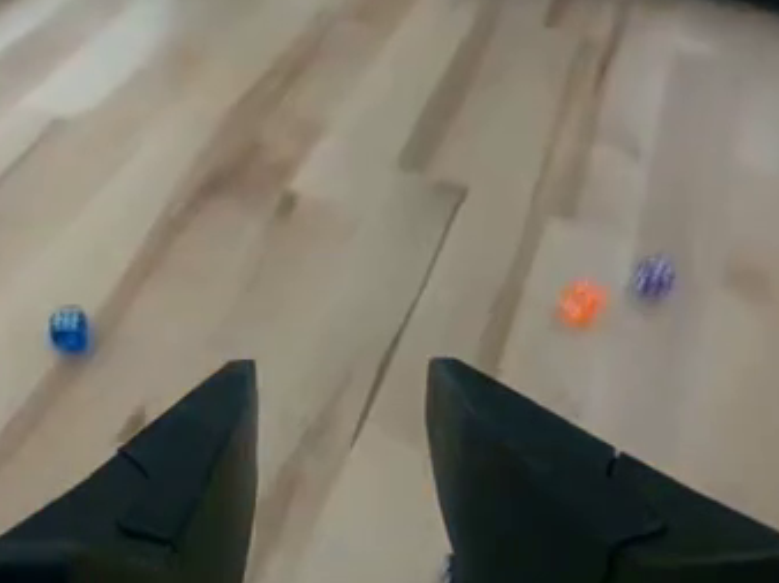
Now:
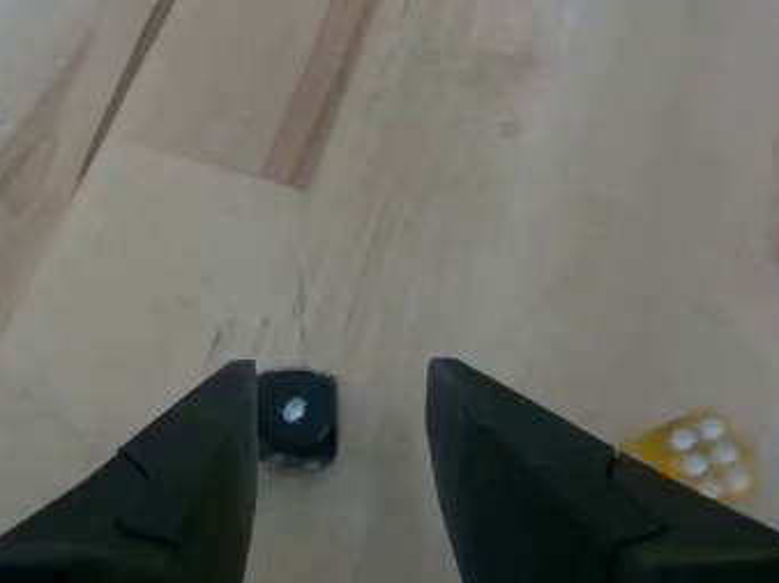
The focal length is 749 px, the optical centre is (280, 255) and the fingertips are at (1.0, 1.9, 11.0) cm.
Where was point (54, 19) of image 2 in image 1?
[333, 358]
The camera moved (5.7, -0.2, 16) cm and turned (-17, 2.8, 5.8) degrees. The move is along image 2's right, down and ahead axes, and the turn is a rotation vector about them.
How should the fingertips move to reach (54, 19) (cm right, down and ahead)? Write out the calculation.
Same point in image 1: (333, 358)
Lens distortion: small
With the camera's turn undone = (333, 358) rotated by (17, -2.8, -5.8) degrees = (295, 130)
Shift in x = 295 - 54 = 241 px
Pixels from centre = 295 - 280 = 15 px
Depth = (focal length * move right - pixels from centre * move ahead) / shift = (749 * 5.7 - 15 * 16) / 241 = (4269.3 - 240) / 241 = 4029.3 / 241 = 16.7 cm
Right of the camera = (x - centre x) * depth / focal length = (54 - 280) * 16.7 / 749 = -5.0 cm
Down from the camera = (y - centre y) * depth / focal length = (19 - 255) * 16.7 / 749 = -5.3 cm
From the fingertips = (right, down, depth) - fingertips = (-5.0, -5.3, 16.7) - (1.0, 1.9, 11.0) = (-6.0, -7.2, 5.7) cm
Between the fingers? no
